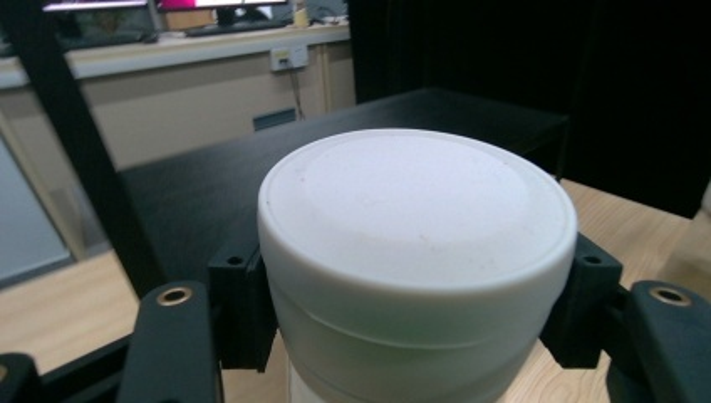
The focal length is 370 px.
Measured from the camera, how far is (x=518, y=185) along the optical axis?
7.5 centimetres

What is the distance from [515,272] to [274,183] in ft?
0.155

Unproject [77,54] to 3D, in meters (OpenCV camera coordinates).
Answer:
(-0.892, -0.473, 1.159)

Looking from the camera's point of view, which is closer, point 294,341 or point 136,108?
point 294,341

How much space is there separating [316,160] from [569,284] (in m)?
0.060

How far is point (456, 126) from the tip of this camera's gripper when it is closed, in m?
0.233

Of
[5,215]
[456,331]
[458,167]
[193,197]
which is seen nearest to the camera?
[456,331]

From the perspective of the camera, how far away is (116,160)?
4.069ft

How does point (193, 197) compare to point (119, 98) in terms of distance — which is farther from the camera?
point (119, 98)

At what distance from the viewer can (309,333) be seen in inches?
2.56

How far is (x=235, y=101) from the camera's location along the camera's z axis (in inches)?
55.72

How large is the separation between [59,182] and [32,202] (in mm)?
92

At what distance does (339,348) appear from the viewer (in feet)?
0.204

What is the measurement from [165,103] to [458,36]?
43.36 inches

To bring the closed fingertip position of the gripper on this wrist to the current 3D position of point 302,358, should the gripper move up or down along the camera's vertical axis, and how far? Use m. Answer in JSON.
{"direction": "down", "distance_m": 0.023}

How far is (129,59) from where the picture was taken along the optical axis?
1.138 metres

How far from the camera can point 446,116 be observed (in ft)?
1.138

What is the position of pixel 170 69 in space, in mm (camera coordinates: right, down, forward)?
(-631, -449, 1229)

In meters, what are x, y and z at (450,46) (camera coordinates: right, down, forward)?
(0.371, -0.612, 1.426)

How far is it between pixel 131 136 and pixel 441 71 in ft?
3.921

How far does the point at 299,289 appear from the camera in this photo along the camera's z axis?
2.39 inches

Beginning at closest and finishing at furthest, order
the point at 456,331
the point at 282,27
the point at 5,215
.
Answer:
the point at 456,331 → the point at 5,215 → the point at 282,27

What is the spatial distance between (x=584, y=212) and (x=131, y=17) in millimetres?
1679

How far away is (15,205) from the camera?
3.486 feet

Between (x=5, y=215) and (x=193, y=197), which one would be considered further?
(x=5, y=215)

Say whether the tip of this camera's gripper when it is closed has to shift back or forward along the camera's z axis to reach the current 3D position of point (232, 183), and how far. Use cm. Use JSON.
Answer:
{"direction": "forward", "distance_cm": 12.9}

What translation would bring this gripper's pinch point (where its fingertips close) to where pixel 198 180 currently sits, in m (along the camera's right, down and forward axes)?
(-0.117, -0.022, 0.134)
